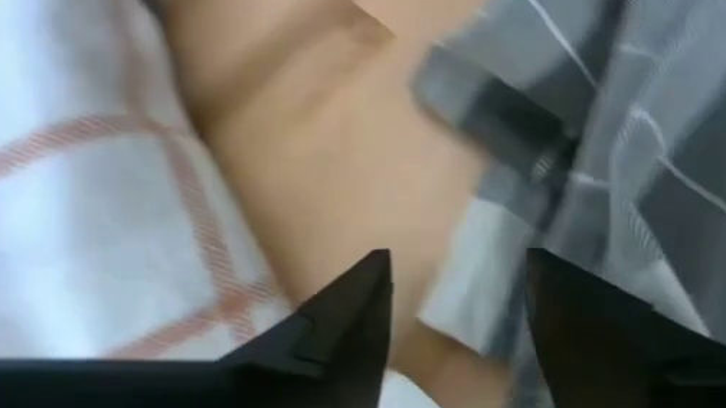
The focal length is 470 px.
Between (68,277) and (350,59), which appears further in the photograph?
(350,59)

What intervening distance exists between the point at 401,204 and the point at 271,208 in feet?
0.150

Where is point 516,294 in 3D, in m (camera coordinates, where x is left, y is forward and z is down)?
(-0.044, 0.131, 0.026)

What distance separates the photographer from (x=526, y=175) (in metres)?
0.134

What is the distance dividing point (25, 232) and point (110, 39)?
5.4 centimetres

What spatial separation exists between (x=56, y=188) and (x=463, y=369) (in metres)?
0.119

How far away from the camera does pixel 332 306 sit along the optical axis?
7.5cm

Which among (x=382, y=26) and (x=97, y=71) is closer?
(x=97, y=71)

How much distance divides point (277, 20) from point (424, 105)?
0.072 m

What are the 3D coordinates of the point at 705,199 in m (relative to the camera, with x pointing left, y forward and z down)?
(-0.095, 0.121, -0.001)

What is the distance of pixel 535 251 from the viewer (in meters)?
0.099

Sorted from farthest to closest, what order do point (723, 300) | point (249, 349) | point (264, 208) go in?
point (264, 208)
point (723, 300)
point (249, 349)

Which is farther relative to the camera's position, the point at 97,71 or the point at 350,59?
the point at 350,59

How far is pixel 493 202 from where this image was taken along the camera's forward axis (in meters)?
0.138

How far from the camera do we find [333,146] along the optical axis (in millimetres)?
167

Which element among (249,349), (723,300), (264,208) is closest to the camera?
(249,349)

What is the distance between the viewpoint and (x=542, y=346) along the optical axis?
0.089 metres

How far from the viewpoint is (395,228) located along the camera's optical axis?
0.507 ft

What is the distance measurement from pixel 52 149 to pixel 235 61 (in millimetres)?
83

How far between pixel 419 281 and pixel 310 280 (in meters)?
0.036

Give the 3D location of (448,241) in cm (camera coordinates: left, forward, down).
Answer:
(-2.8, 14.9, 1.2)

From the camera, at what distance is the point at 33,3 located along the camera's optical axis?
4.99 inches

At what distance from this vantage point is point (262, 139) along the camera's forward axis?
6.86 inches
